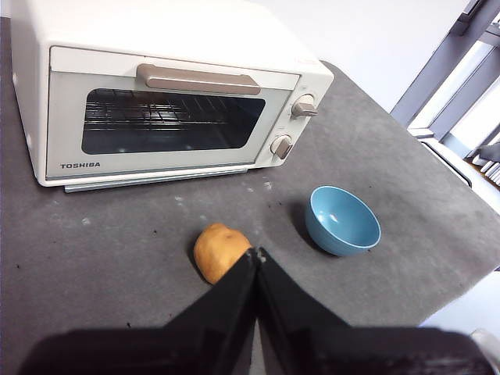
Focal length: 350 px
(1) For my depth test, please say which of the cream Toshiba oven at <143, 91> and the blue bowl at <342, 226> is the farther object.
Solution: blue bowl
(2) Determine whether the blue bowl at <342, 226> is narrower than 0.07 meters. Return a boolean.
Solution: False
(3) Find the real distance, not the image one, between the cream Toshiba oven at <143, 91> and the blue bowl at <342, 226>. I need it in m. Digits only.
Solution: 0.369
